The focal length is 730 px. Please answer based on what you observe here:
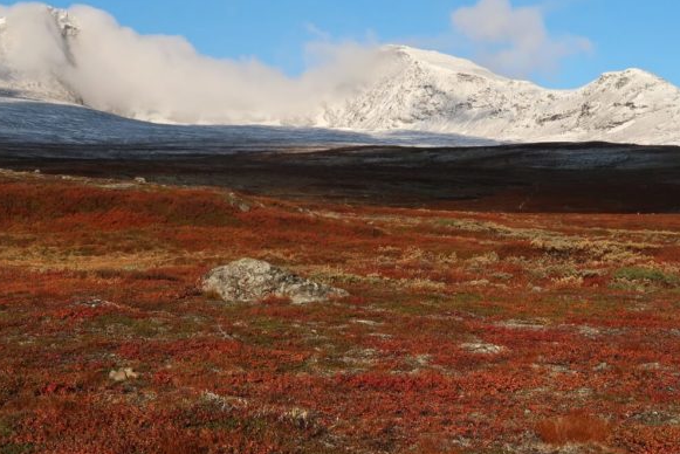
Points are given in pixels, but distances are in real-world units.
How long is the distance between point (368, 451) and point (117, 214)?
57940 mm

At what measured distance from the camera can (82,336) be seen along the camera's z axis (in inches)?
926

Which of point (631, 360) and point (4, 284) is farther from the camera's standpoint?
point (4, 284)

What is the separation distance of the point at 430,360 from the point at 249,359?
532cm

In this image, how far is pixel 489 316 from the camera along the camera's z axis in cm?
3143

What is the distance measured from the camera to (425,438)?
14417 millimetres

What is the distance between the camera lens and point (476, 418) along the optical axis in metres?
16.0

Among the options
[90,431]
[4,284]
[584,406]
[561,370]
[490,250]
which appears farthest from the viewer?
[490,250]

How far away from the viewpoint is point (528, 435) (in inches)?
590

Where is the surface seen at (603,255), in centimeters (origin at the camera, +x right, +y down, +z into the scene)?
(2123, 226, 6123)

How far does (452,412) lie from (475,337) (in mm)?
9752

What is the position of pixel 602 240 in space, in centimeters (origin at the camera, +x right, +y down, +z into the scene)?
(2453, 120, 7100)

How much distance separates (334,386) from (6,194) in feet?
196

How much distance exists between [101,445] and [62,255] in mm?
46233

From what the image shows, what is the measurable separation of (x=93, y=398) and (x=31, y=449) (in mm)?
3023

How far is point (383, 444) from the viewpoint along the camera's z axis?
14115 millimetres

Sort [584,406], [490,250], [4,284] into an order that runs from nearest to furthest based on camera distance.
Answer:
1. [584,406]
2. [4,284]
3. [490,250]

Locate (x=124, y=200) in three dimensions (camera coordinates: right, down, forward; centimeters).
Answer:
(-2139, -259, 7080)

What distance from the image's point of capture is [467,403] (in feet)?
56.4

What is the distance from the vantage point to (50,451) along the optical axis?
1279cm

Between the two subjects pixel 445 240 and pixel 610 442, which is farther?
pixel 445 240

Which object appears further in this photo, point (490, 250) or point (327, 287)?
point (490, 250)

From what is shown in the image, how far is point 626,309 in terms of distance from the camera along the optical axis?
3429 centimetres
